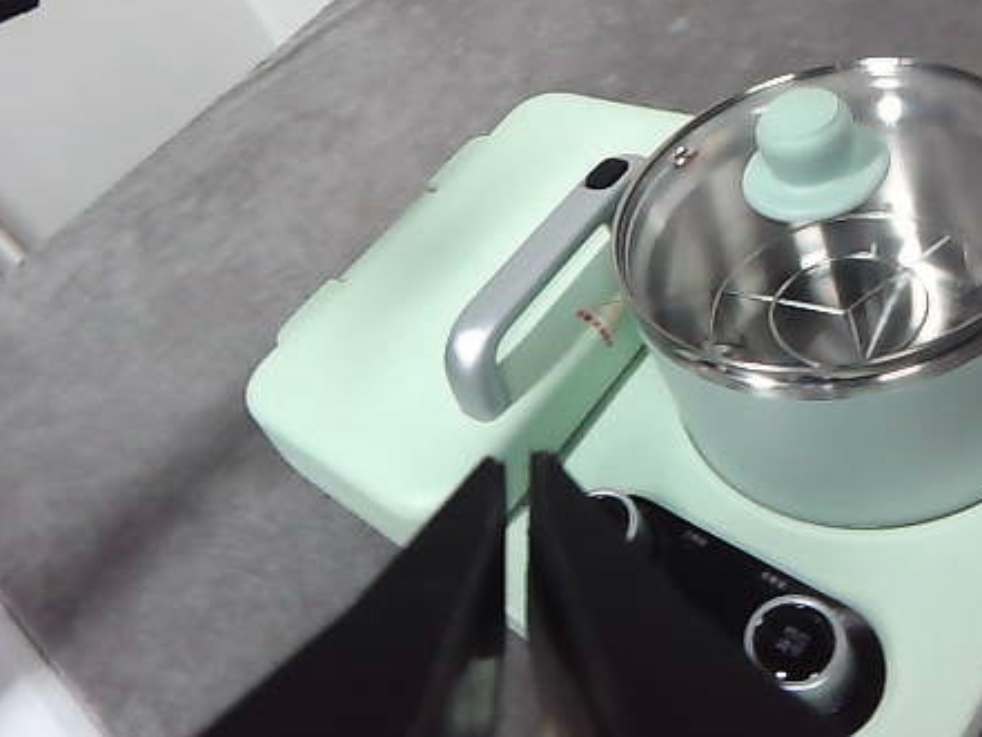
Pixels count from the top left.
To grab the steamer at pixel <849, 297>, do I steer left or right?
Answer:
With the gripper as reference, the steamer at pixel <849, 297> sits to the right.
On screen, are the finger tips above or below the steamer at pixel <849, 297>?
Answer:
In the image, the finger tips are below the steamer at pixel <849, 297>.
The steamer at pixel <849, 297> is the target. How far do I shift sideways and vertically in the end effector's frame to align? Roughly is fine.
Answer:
To center the steamer at pixel <849, 297> on the tool axis, the gripper moves 12 cm right and 8 cm down.
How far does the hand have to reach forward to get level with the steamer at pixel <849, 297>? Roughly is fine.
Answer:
Along the gripper's pointing direction, the steamer at pixel <849, 297> lies ahead of the fingertips by 23 cm.
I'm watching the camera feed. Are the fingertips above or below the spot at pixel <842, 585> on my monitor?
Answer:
In the shot, the fingertips are above the spot at pixel <842, 585>.
